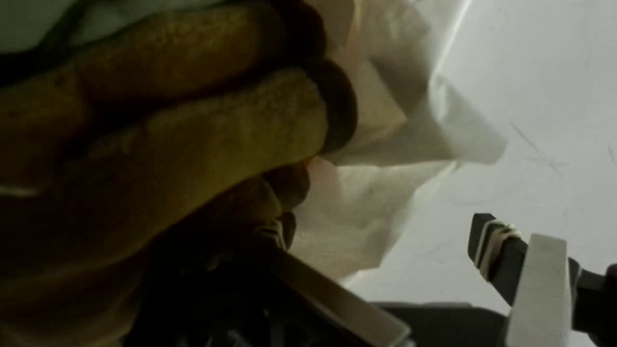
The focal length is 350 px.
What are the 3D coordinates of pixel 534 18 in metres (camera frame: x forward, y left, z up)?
(0.138, -0.087, 0.061)

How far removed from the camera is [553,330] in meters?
0.075

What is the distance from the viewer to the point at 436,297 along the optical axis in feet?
0.633

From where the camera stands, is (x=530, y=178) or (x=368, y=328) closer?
(x=368, y=328)

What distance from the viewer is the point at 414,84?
148 mm

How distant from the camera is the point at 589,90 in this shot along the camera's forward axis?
0.146 m

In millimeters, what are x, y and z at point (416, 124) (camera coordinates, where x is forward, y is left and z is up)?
(153, -46, 22)

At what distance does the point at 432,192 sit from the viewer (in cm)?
16.7

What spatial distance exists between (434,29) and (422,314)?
0.351 feet

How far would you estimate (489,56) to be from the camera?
144 mm

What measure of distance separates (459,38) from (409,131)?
0.042 metres

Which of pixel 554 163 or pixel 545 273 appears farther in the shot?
pixel 554 163

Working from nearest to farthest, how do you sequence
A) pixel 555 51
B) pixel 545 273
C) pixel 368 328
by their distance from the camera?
1. pixel 368 328
2. pixel 545 273
3. pixel 555 51

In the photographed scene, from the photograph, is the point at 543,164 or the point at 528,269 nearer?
the point at 528,269

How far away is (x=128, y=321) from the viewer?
11.6 cm

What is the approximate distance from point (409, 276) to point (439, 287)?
0.018m

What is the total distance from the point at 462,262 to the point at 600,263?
6.6 cm

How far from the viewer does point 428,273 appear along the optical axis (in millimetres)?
187

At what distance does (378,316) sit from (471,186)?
11.0cm

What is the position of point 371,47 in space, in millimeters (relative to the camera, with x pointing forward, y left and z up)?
(142, -25, 51)

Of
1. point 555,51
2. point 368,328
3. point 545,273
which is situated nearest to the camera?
point 368,328

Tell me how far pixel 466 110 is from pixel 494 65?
20mm

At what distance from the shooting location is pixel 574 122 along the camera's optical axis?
152 mm
